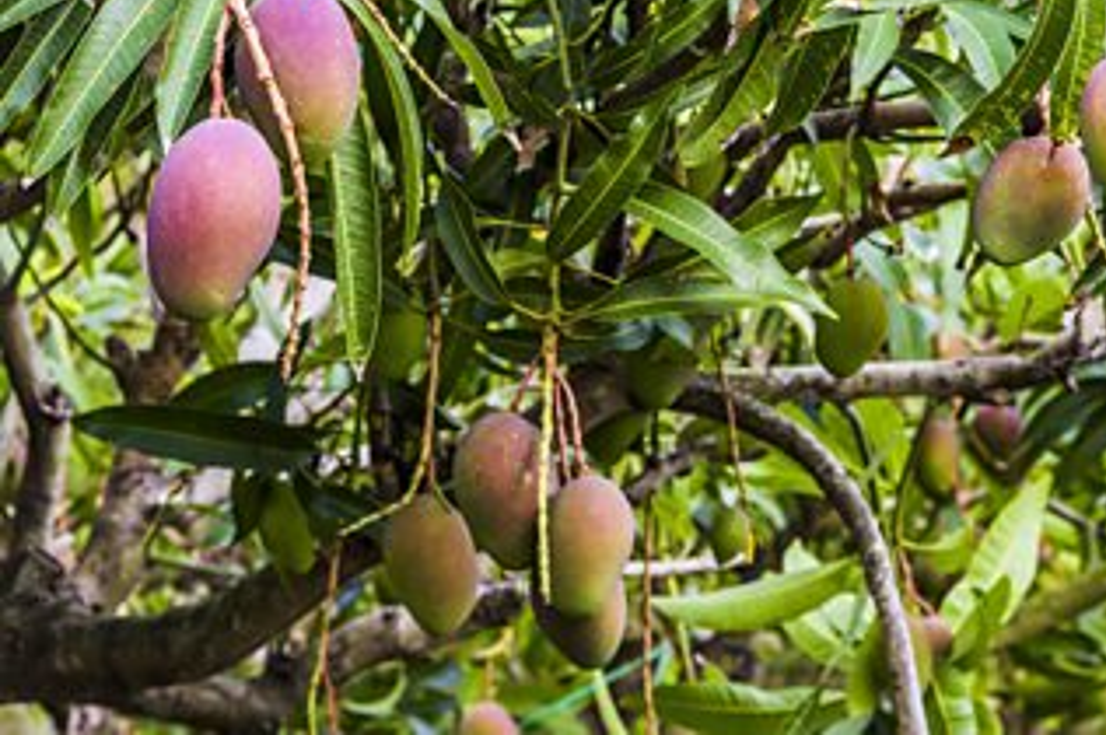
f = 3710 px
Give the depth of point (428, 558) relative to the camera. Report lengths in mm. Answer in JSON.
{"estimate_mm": 2597}
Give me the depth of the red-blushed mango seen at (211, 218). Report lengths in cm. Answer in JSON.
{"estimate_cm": 187.7}
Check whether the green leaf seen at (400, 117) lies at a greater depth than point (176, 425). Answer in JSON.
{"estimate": false}
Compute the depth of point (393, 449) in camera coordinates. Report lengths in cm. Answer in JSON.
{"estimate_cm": 298.8}
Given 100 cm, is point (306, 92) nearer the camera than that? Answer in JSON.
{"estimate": false}
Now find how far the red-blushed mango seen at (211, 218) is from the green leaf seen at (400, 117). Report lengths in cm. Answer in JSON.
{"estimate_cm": 37.7}
